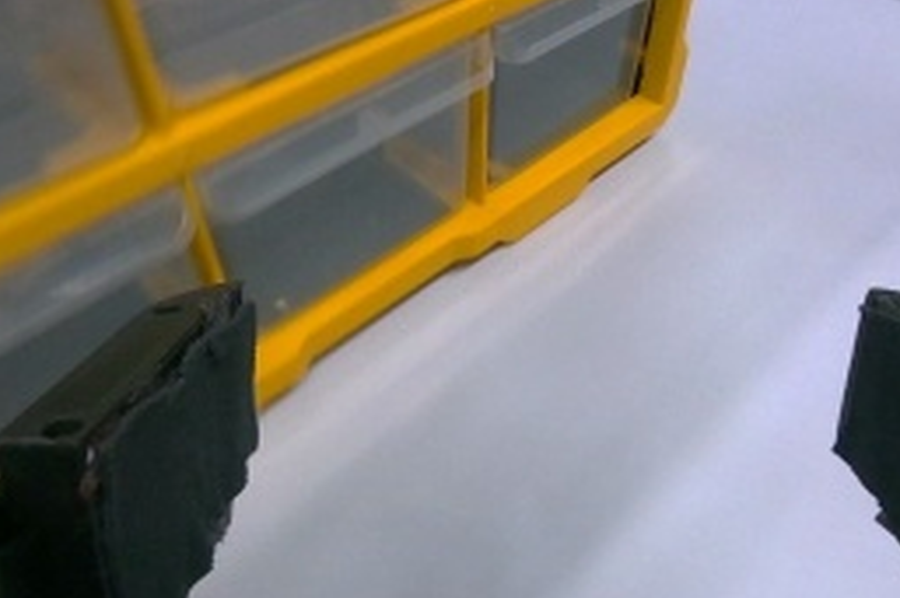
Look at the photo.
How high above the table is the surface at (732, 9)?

around 0.0 centimetres

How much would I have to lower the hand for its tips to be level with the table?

around 15.3 centimetres

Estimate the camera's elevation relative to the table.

around 24.1 centimetres

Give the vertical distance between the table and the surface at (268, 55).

around 12.6 centimetres

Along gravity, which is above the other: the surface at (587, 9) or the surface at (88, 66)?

the surface at (88, 66)

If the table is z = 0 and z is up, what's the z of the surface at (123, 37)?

around 14.7 centimetres

